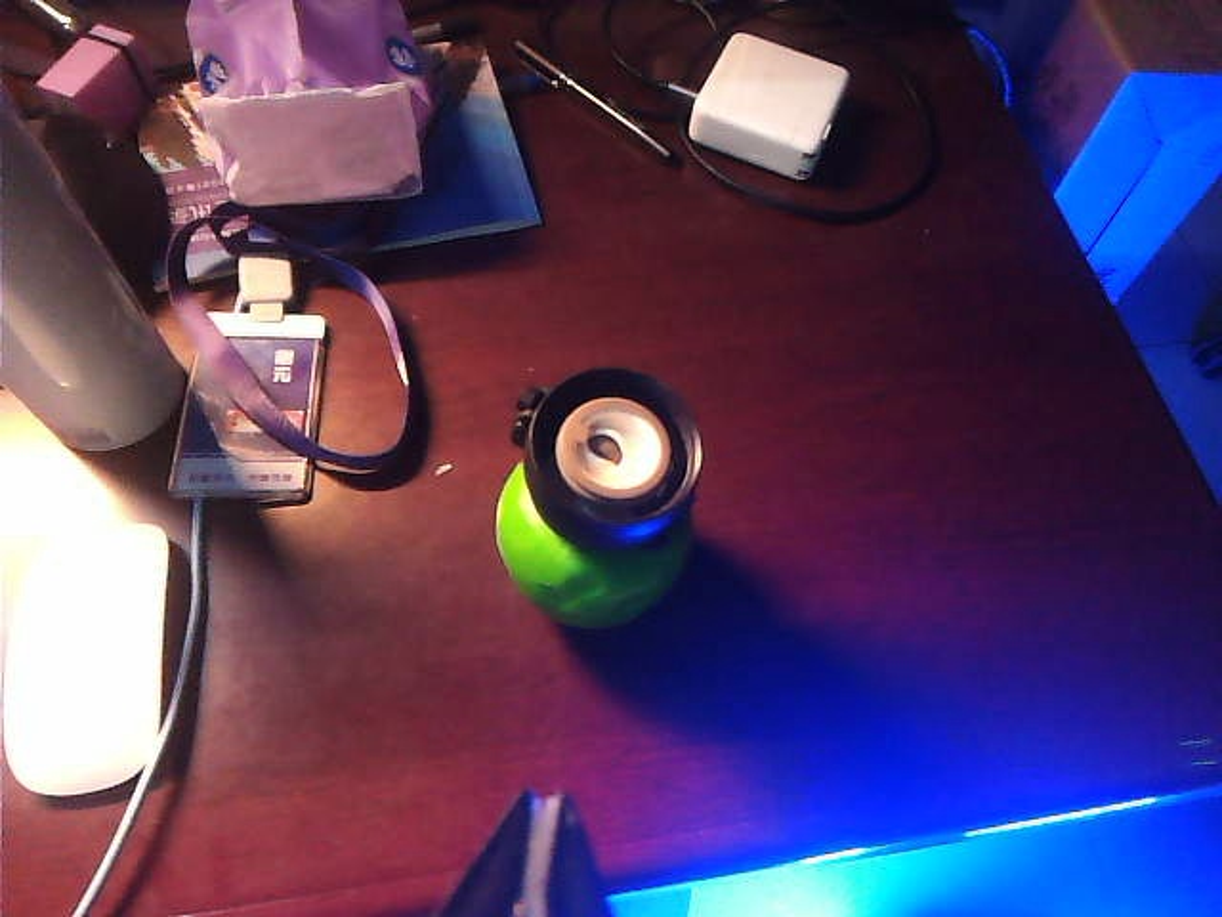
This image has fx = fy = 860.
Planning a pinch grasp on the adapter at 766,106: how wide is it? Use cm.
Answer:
8
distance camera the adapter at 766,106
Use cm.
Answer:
52
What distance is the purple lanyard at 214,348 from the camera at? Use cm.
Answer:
43
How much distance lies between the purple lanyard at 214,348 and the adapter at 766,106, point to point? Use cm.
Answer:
34
